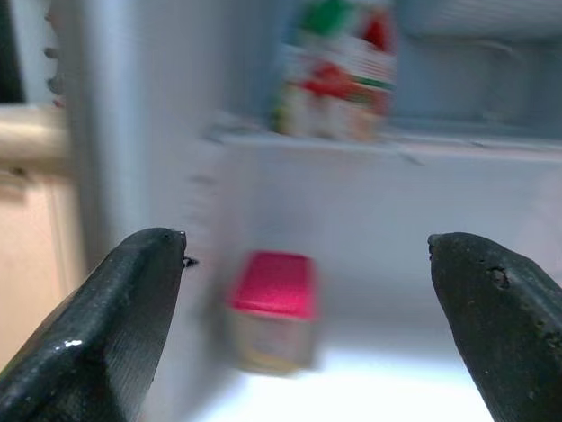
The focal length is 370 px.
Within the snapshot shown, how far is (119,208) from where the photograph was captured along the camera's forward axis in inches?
5.93

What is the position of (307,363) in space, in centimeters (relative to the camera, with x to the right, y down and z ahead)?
(2.1, 11.7, 28.1)

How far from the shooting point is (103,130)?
13.9 centimetres

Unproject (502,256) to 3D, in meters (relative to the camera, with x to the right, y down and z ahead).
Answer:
(0.046, 0.009, 0.074)

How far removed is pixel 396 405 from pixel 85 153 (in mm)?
265

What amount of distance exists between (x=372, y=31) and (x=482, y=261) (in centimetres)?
22.0

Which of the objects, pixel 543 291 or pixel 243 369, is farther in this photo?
pixel 243 369

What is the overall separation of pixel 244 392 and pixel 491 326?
0.248 metres

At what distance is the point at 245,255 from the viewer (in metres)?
0.301

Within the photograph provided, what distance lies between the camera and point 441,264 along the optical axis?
9.5 cm

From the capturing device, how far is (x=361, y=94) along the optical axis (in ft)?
0.846

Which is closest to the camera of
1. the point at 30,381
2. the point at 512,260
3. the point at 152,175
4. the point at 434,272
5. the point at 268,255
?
the point at 30,381

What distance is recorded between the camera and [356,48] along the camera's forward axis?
0.251 meters

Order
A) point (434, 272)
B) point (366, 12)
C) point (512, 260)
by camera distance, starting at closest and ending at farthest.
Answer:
point (512, 260) < point (434, 272) < point (366, 12)

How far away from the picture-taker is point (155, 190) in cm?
16.3

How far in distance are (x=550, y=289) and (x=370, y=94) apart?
0.705 ft

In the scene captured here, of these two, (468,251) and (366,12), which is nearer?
(468,251)

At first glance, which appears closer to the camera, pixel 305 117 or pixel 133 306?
pixel 133 306

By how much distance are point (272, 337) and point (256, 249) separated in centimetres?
8.1

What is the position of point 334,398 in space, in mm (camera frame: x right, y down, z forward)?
(42, 144, 280)

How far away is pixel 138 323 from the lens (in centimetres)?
7.0

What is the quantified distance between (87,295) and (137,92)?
0.103 meters

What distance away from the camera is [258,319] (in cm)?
27.8
